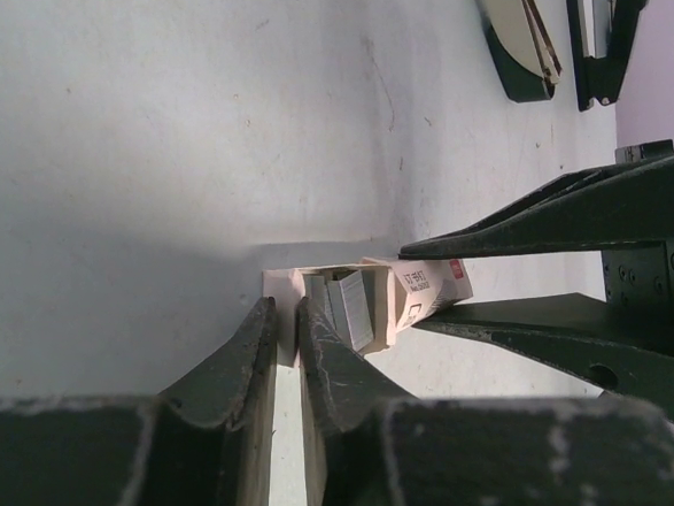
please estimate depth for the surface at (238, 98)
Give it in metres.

Depth: 0.148 m.

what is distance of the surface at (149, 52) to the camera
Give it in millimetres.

I'd say 123 mm.

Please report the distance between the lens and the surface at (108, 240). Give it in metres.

Estimated at 0.113 m.

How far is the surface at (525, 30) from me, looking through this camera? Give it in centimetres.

About 30.2 cm from the camera.

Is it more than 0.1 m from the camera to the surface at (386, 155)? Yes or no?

Yes

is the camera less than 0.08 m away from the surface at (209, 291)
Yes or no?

No

